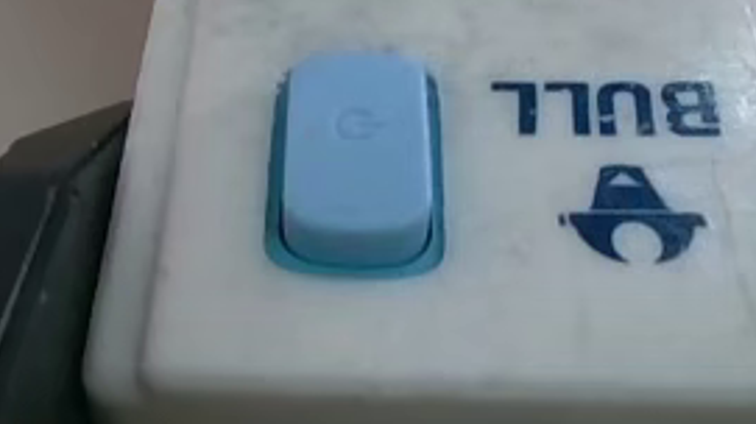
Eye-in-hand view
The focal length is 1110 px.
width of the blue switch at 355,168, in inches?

0.5 inches

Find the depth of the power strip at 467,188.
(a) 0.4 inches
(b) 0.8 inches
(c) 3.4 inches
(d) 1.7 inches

c

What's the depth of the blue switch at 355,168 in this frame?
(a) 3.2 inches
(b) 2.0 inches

a

